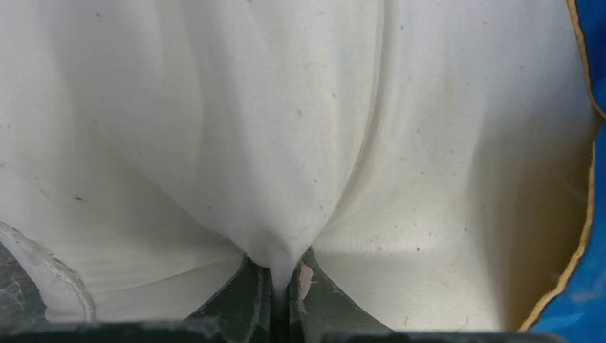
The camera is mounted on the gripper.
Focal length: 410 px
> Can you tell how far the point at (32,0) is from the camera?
5.7 inches
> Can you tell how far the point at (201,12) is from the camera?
5.8 inches
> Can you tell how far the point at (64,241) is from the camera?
6.3 inches
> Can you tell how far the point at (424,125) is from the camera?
7.5 inches
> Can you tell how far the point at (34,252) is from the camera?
6.3 inches
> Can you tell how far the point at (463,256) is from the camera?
8.2 inches
